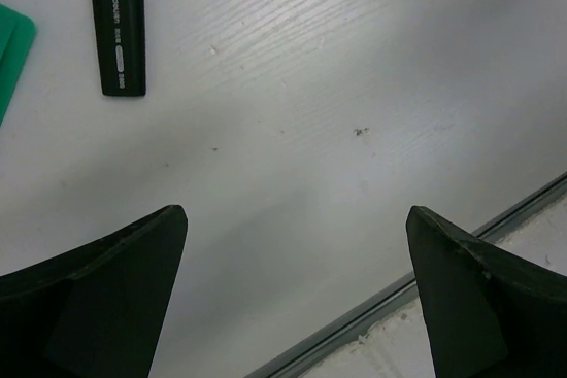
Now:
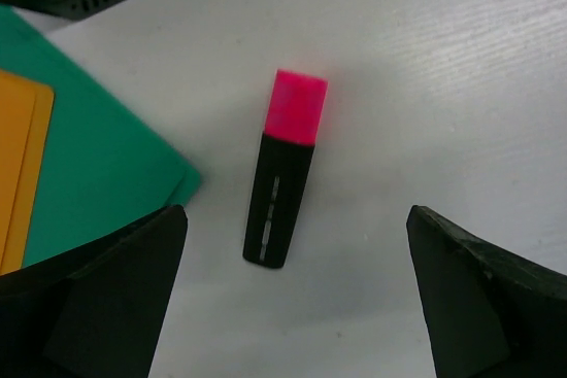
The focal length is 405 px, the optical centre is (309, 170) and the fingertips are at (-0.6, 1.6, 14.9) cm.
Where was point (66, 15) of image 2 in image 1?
out of view
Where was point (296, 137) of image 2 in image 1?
out of view
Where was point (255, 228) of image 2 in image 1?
[107, 58]
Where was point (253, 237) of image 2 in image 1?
[107, 67]
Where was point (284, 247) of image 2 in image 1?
[141, 71]
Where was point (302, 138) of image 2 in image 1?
out of view
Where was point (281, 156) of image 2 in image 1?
out of view
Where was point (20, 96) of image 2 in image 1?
out of view
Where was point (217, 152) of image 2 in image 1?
out of view
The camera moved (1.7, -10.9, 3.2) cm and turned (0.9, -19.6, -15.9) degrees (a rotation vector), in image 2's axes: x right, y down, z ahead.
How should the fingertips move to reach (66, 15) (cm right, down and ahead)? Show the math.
Same point in image 1: out of view, so can't triangulate
Depth by eye ~ 20.7 cm
Right of the camera ~ -12.7 cm
Down from the camera ~ -8.0 cm
Offset = (right, down, depth) - fingertips = (-12.7, -8.0, 20.7) - (-0.6, 1.6, 14.9) = (-12.1, -9.6, 5.8) cm
Between the fingers? no
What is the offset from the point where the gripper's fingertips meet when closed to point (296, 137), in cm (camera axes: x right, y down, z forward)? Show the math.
Same point in image 1: out of view, so can't triangulate
Depth by eye ~ 19.8 cm
Right of the camera = (x - centre x) * depth / focal length = (296 - 309) * 19.8 / 405 = -0.6 cm
Down from the camera = (y - centre y) * depth / focal length = (137 - 170) * 19.8 / 405 = -1.6 cm
Offset = (right, down, depth) - fingertips = (-0.6, -1.6, 19.8) - (-0.6, 1.6, 14.9) = (0.0, -3.2, 4.9) cm
Between the fingers? no
